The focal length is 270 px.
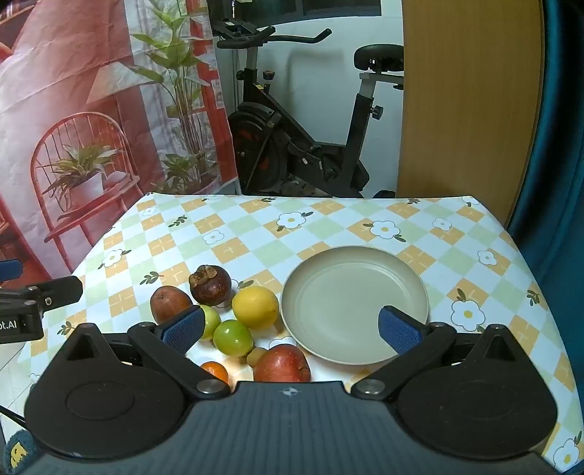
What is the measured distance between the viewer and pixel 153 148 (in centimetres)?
94.9

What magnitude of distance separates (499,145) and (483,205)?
0.504 feet

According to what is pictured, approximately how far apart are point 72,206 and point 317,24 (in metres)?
1.307

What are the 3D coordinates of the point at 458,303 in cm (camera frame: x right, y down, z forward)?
(24.0, 8.7, 32.8)

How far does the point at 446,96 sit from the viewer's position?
44.3 cm

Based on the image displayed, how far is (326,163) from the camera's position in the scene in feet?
3.680

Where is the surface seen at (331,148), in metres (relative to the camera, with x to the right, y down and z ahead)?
(0.175, -0.398, 1.100)

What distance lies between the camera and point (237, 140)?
1336 mm

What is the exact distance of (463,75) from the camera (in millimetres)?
390

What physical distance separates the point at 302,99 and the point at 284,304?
1.284 m

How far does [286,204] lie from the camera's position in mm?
572

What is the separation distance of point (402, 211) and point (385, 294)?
0.227 m

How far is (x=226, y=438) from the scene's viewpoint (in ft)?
0.130

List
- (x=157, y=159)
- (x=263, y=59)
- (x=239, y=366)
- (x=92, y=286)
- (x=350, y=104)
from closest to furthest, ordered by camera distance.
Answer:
(x=239, y=366)
(x=92, y=286)
(x=157, y=159)
(x=350, y=104)
(x=263, y=59)

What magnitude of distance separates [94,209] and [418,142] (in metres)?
1.071

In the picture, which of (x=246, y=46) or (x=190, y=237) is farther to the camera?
(x=246, y=46)

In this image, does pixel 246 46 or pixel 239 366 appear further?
pixel 246 46

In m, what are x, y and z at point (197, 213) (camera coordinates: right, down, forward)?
(-0.208, -0.066, 0.585)

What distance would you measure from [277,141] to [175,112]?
19.20 inches

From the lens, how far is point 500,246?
1.305ft

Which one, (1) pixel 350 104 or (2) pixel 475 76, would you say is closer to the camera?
(2) pixel 475 76

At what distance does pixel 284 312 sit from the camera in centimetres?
33.3

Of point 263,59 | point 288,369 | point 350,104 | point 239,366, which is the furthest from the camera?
point 263,59
